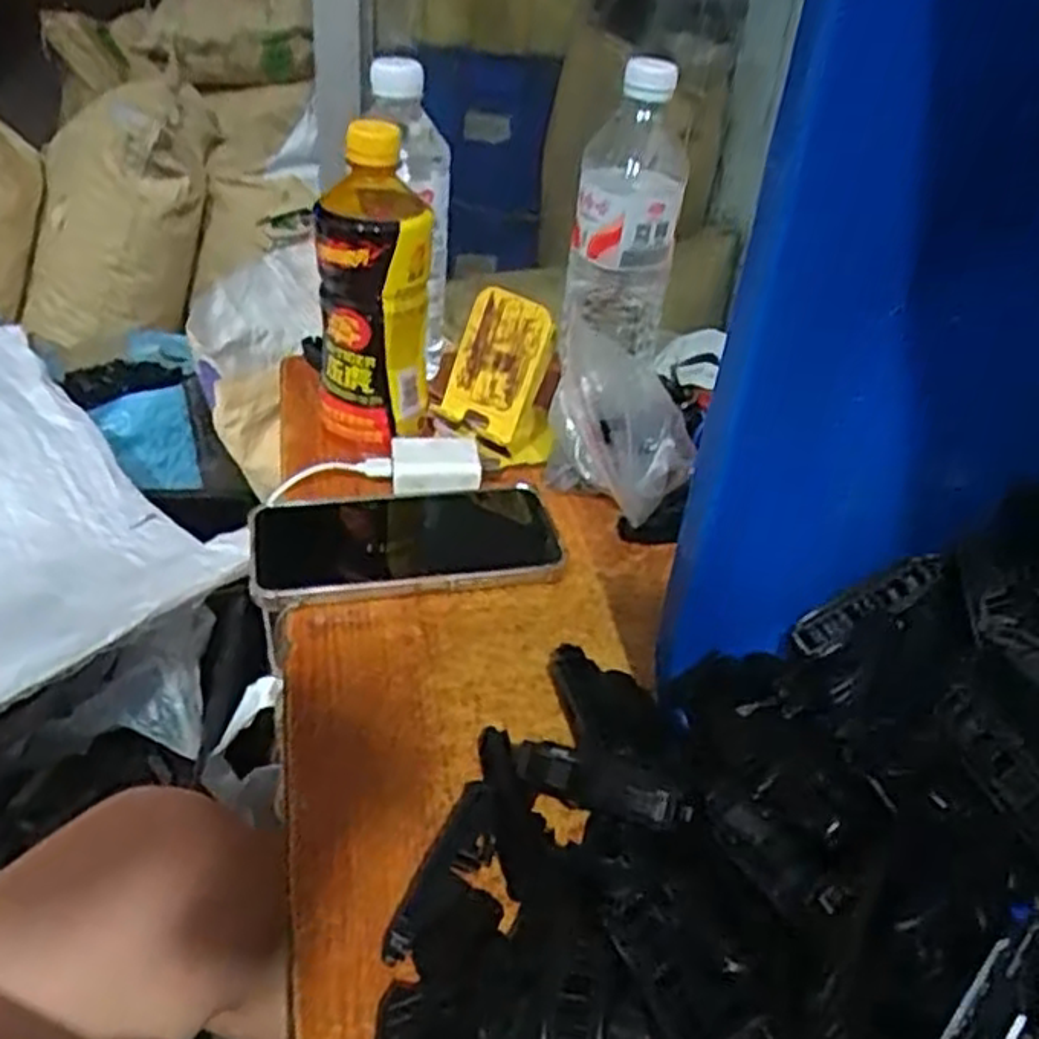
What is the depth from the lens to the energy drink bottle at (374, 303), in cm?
57.7
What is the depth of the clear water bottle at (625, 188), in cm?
62.9
